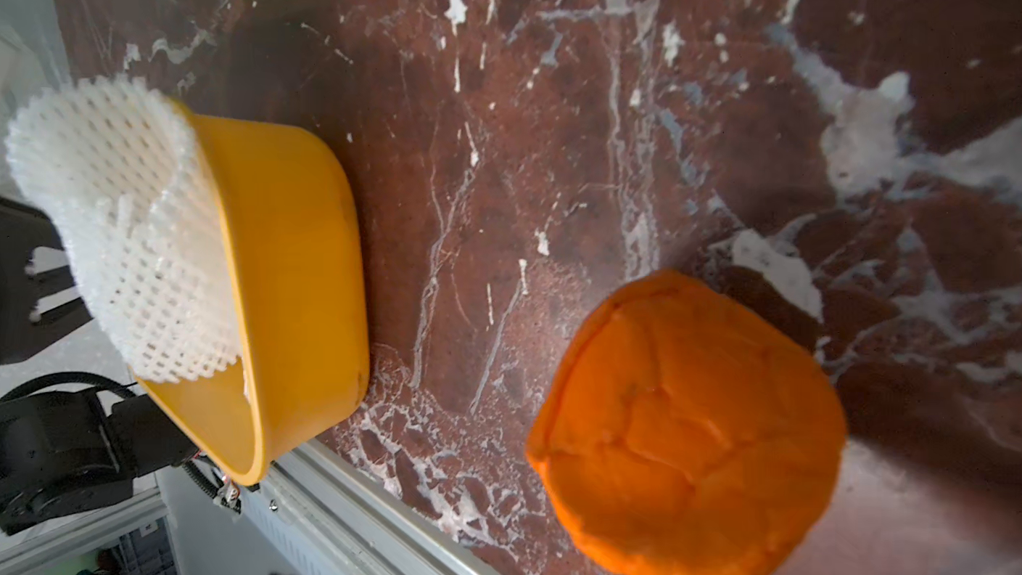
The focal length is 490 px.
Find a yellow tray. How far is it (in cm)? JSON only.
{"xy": [294, 387], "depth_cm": 21.1}
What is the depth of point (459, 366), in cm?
21.3
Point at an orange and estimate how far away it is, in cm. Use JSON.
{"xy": [690, 427], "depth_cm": 9.6}
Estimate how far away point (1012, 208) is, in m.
0.10
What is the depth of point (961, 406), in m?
0.11
